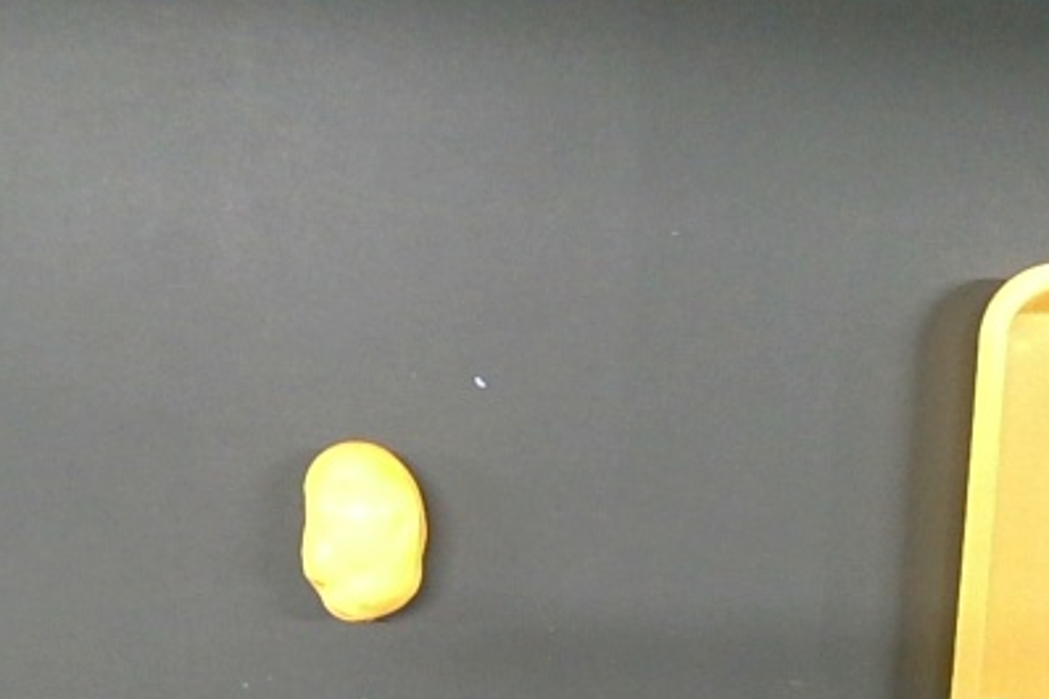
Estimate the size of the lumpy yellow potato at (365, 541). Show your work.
Physical size ≈ 9.3 cm
Edges: (365, 441), (365, 621)
Apparent size = 621 - 441 = 180 px
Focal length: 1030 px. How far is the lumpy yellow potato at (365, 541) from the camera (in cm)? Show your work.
Distance from the camera = focal length * physical size / apparent size = 1030 * 9.3 / 180 = 53.2 cm
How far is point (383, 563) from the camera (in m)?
0.517
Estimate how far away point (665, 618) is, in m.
0.567
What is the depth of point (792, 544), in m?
0.558
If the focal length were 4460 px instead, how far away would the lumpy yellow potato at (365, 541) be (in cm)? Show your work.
Distance from the camera = focal length * physical size / apparent size = 4460 * 9.3 / 180 = 230.4 cm
